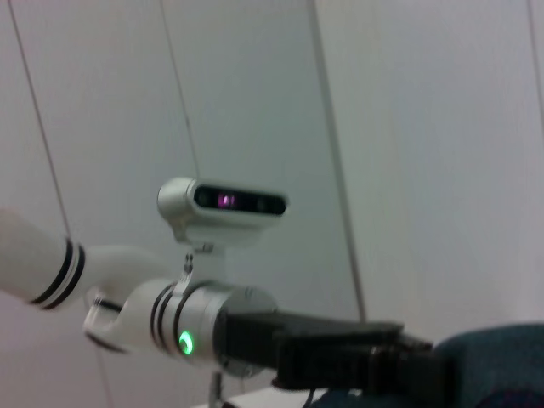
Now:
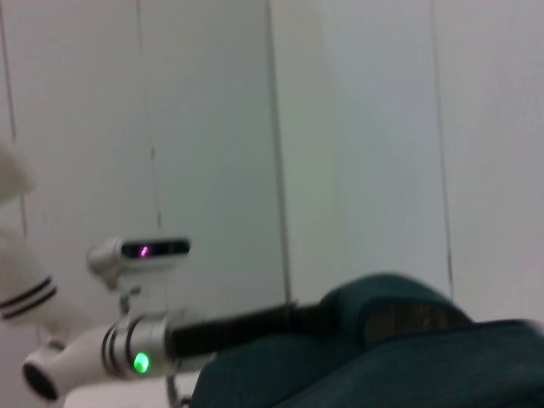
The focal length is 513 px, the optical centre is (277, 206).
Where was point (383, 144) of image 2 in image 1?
[457, 84]
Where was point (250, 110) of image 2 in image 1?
[290, 61]
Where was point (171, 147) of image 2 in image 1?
[207, 118]
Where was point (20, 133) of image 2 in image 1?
[45, 125]
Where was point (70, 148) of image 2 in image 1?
[100, 134]
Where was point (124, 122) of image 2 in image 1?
[152, 97]
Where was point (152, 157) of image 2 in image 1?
[188, 133]
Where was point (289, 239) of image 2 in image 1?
[353, 206]
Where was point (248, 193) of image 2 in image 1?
[300, 159]
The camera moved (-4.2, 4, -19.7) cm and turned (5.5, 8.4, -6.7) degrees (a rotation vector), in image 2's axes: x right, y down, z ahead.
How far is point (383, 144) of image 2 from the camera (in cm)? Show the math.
Same point in image 1: (457, 84)
Lens distortion: small
Corrected for the turn = (457, 84) rotated by (-5.5, -8.4, 6.7) degrees = (383, 155)
Disparity in y = 155 - 144 = 11 px
Pixels from centre = 155 - 206 = -51 px
Depth = (focal length * move down - pixels from centre * move ahead) / disparity = (513 * 4 - (-51) * (-19.7)) / 11 = (2052 - 1004.7) / 11 = 1047.3 / 11 = 95.2 cm
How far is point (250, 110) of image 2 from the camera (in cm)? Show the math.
Same point in image 1: (290, 61)
Lens distortion: small
Corrected for the turn = (290, 61) rotated by (-5.5, -8.4, 6.7) degrees = (229, 110)
Disparity in x = 229 - 250 = -21 px
Pixels from centre = 229 - 277 = -48 px
Depth = (focal length * move right - pixels from centre * move ahead) / disparity = (513 * (-4.2) - (-48) * (-19.7)) / (-21) = (-2154.6 - 945.6) / (-21) = -3100.2 / (-21) = 147.6 cm
